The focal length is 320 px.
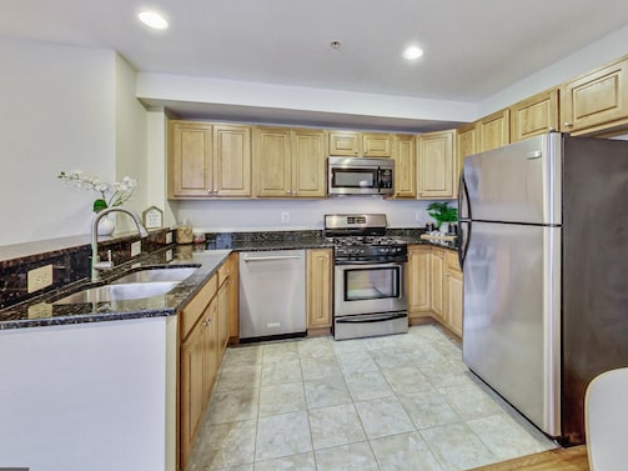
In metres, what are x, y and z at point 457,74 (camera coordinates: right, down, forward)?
(1.31, -1.46, 2.73)

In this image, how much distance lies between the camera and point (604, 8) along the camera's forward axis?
174cm

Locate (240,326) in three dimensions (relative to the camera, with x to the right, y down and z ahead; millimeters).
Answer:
(-677, 863, 3117)

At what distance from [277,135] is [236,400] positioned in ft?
8.09

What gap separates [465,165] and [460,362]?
1641 millimetres

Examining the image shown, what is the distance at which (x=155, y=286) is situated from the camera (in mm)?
2015

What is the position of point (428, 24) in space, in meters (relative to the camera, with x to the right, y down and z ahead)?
(0.77, -1.40, 2.00)

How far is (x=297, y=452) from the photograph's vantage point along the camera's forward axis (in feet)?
5.72

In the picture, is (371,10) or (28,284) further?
(371,10)

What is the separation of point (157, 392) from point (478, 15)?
8.69 feet

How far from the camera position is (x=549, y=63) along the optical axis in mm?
2462

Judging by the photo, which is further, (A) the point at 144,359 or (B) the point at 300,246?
(B) the point at 300,246

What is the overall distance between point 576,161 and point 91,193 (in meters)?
3.30

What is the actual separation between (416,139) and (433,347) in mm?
2302

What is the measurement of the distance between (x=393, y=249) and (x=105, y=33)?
114 inches

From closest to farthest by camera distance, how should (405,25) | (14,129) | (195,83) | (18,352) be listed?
(18,352)
(405,25)
(14,129)
(195,83)

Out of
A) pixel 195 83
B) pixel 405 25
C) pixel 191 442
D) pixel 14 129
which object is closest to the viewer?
pixel 191 442

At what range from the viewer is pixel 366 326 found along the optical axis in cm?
319

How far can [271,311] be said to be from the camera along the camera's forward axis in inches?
124

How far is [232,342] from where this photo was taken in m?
3.14

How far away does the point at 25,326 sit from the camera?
4.13ft

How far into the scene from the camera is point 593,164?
1605 millimetres
